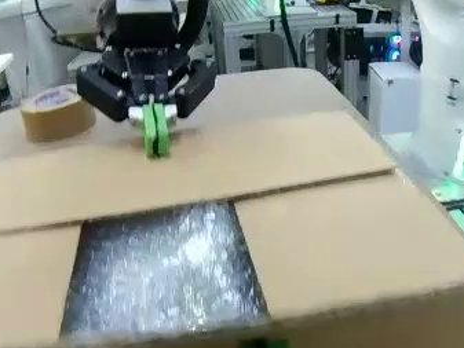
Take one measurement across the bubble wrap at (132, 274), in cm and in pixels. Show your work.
Physical span: about 10.2 cm
Edge pixels: (70, 284), (249, 258)
Span in the image = sqrt((249 - 70)^2 + (284 - 258)^2) = 181 px
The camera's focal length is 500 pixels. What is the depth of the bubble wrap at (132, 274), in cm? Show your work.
Depth = focal length * physical span / span in the image = 500 * 10.2 / 181 = 28.2 cm
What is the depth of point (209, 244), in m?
0.292
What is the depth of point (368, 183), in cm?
32.8
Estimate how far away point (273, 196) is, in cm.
32.6
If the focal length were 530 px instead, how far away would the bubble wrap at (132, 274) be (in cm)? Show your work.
Depth = focal length * physical span / span in the image = 530 * 10.2 / 181 = 29.9 cm
